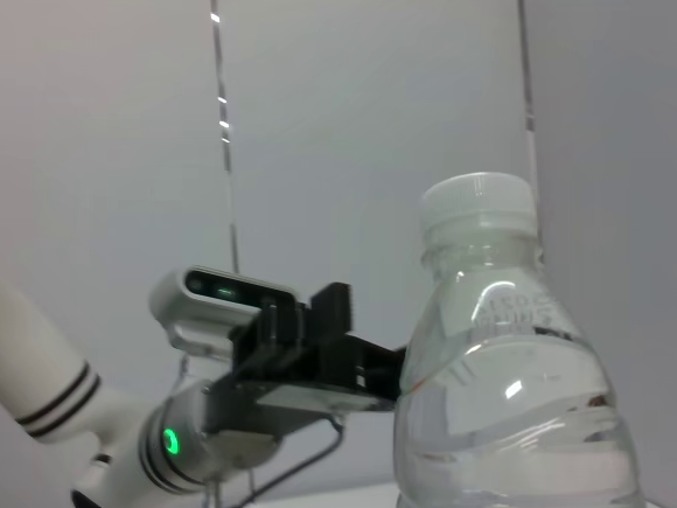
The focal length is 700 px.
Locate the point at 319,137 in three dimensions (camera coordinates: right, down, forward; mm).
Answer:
(-24, -147, 889)

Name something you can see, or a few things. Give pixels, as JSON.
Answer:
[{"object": "bottle", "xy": [507, 375]}]

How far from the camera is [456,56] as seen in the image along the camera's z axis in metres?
0.925

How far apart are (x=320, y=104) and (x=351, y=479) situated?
0.478 meters

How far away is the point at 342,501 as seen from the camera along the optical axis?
84.8 cm

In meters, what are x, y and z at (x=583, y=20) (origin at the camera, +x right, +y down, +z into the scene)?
(0.280, -0.268, 0.815)

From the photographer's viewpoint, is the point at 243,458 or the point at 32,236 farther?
the point at 32,236

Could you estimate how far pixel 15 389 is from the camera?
46.2 cm

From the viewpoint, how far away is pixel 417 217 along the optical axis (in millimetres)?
920

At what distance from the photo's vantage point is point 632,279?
2.550 feet

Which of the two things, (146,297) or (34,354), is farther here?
(146,297)

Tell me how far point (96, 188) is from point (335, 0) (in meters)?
0.373

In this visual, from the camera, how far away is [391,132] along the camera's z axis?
910 mm

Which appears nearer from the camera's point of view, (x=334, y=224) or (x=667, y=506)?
(x=667, y=506)

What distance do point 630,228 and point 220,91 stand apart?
0.499 metres

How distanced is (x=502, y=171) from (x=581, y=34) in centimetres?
19.8

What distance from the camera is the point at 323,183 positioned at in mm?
893

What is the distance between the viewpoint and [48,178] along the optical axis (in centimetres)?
81.9
